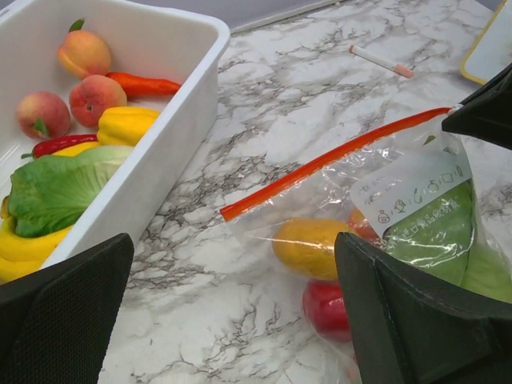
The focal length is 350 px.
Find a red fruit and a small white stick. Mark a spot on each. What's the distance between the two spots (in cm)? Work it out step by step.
Red fruit: pixel (326, 315), depth ≈ 32.2 cm
Small white stick: pixel (401, 70), depth ≈ 60.6 cm
Gap across the image ≈ 38.6 cm
Depth gap = 60.6 - 32.2 = 28.4 cm
Distance = √(gap across the image² + depth gap²) = √(38.6² + 28.4²) = 47.9 cm
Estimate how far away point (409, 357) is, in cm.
8.3
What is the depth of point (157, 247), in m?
0.438
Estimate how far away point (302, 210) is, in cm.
33.0
